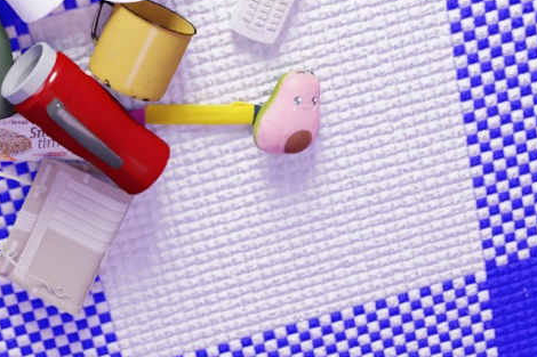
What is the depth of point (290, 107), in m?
1.248
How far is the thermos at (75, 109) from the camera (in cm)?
118.9
